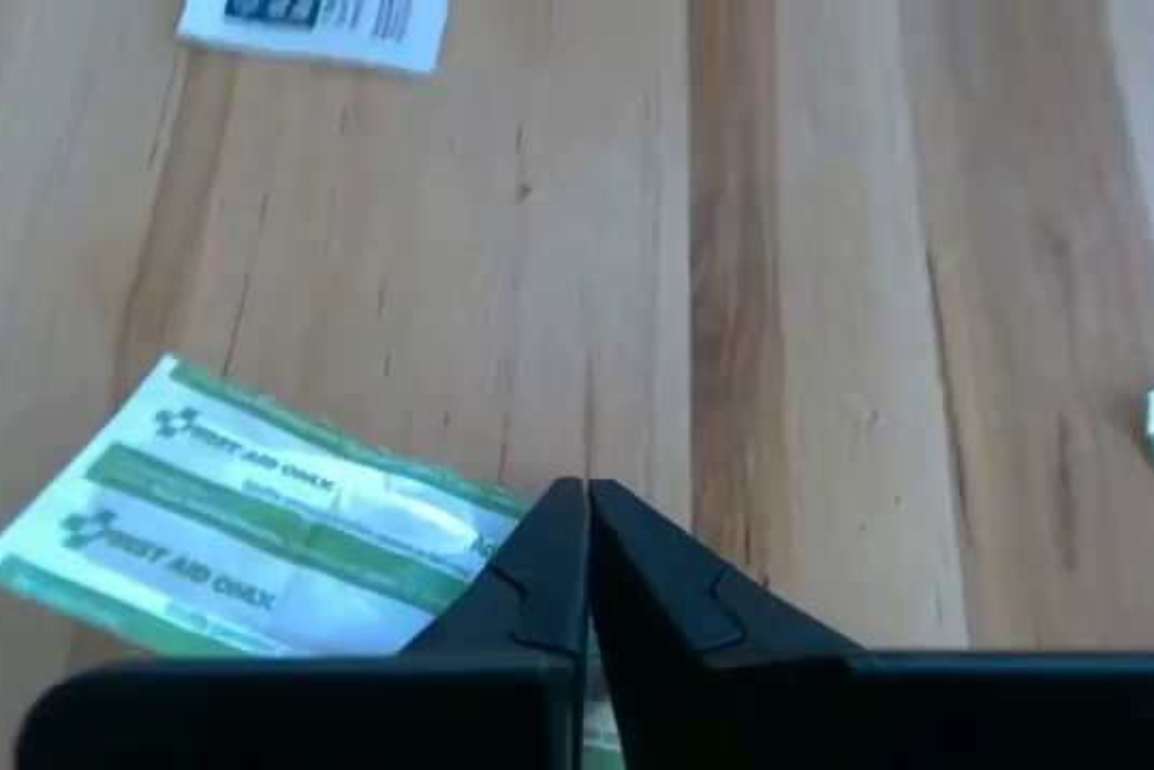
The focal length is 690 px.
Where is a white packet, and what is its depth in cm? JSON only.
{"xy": [328, 39], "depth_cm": 13.9}
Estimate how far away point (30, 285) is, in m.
0.124
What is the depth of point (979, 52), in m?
0.141
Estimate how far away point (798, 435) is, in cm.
11.9
